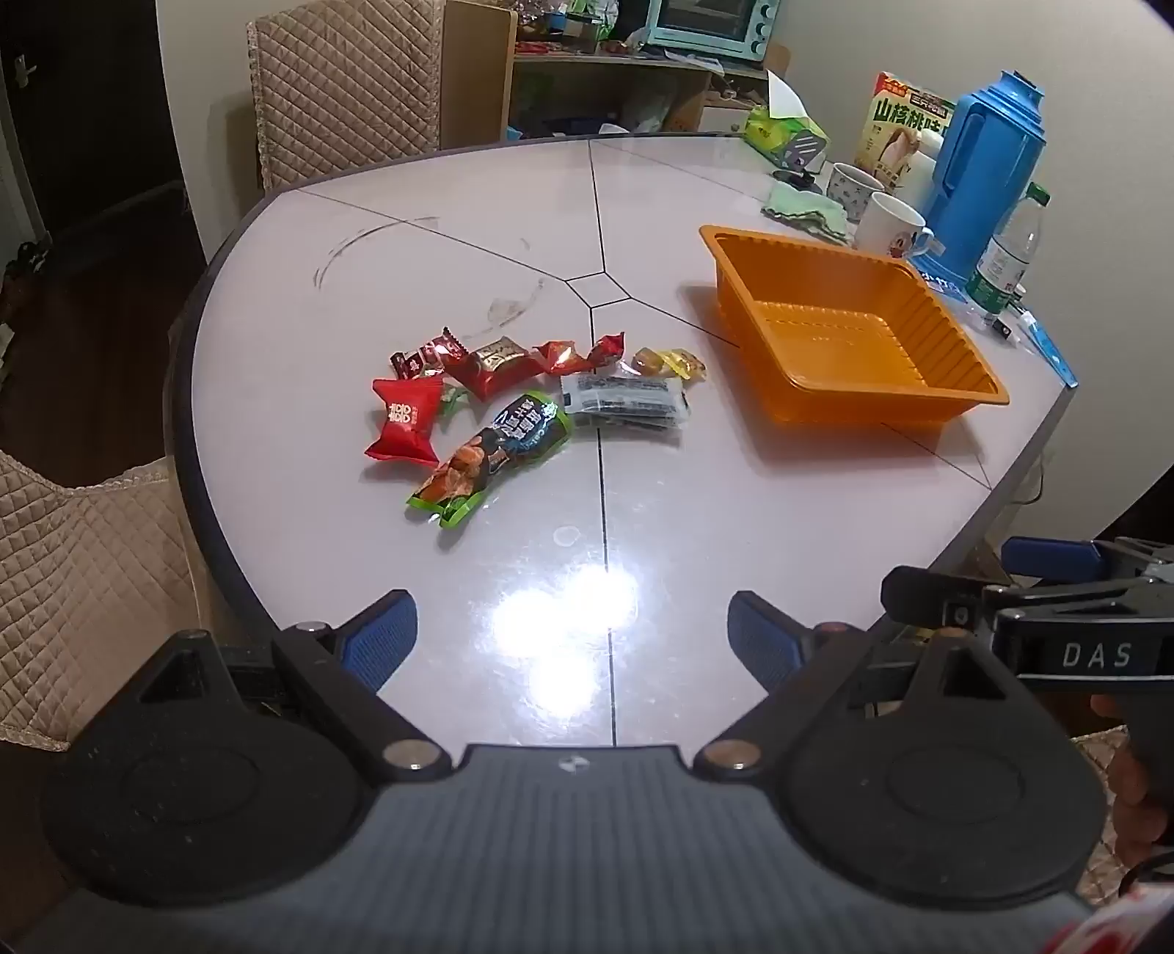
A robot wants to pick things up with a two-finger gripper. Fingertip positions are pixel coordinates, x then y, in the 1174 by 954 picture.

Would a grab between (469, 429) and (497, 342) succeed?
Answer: Yes

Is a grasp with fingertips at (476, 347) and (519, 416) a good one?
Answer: Yes

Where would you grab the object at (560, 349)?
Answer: [[543, 400], [544, 334]]

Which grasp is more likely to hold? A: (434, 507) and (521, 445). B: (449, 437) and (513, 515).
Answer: B

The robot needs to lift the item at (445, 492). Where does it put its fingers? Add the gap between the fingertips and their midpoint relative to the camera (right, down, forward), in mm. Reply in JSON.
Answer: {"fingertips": [[468, 435], [525, 481]], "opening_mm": 51, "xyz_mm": [-50, -4, 351]}

